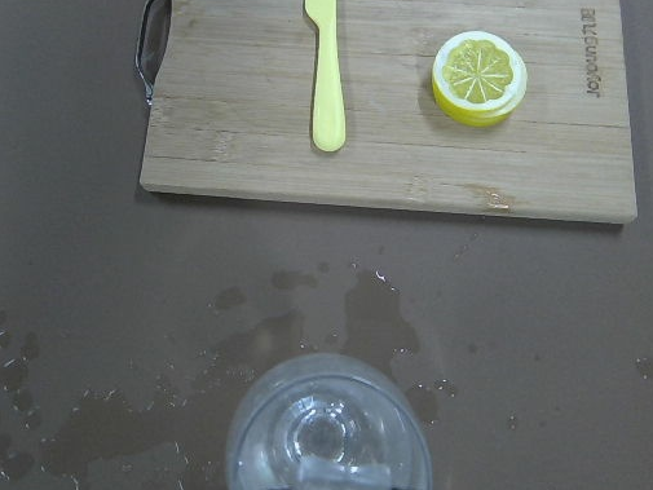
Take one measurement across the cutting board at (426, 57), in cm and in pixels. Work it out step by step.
True span ≈ 32.2 cm
Endpoints: (168, 41), (624, 70)
Span in pixels = √((624 − 168)² + (70 − 41)²) = 457 px
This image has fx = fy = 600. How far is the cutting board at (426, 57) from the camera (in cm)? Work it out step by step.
Distance = focal length × true span ÷ span in pixels = 600 × 32.2 ÷ 457 = 42.3 cm
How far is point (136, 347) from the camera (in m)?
0.389
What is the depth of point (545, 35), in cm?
42.6
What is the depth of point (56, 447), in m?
0.373
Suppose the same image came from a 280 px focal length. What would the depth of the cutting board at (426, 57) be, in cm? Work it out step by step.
Distance = focal length × true span ÷ span in pixels = 280 × 32.2 ÷ 457 = 19.7 cm
